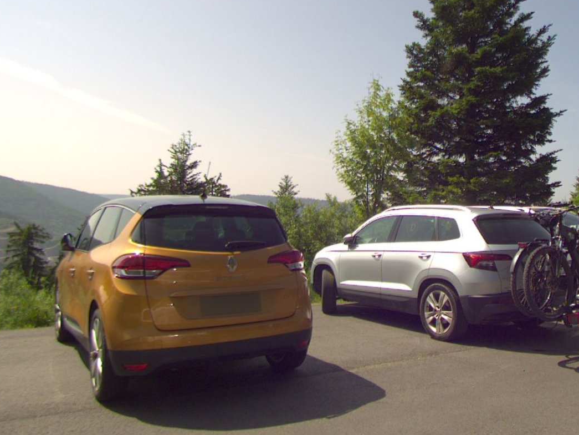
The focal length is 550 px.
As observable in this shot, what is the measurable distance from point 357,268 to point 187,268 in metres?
4.05

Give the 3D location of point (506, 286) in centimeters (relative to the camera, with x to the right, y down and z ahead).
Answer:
(242, 74, 592)

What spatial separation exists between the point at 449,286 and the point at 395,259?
101cm

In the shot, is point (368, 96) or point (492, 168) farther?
point (492, 168)

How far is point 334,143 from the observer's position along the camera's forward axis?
12466 millimetres

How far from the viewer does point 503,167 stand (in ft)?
62.3

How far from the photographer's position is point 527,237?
18.9 feet

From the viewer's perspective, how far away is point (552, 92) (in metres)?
17.5

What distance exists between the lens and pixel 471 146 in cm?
1710

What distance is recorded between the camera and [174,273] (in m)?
4.30

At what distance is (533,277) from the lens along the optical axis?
216 inches

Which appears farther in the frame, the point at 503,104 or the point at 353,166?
the point at 503,104

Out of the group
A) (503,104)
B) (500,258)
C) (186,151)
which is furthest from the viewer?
(186,151)

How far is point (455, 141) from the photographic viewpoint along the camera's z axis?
1686 cm

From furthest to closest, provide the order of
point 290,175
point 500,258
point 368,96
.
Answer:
point 290,175 → point 368,96 → point 500,258

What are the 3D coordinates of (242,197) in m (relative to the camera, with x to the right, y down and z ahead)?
(-0.43, -0.18, 5.28)

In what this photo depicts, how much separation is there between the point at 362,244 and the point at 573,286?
9.48ft

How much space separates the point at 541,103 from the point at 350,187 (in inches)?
357

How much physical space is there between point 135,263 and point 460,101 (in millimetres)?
13836

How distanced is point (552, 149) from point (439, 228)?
12762 millimetres

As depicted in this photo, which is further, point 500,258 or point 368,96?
point 368,96

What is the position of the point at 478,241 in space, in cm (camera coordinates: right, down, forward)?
(211, 26, 596)

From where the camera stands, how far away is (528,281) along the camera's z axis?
5.20 m
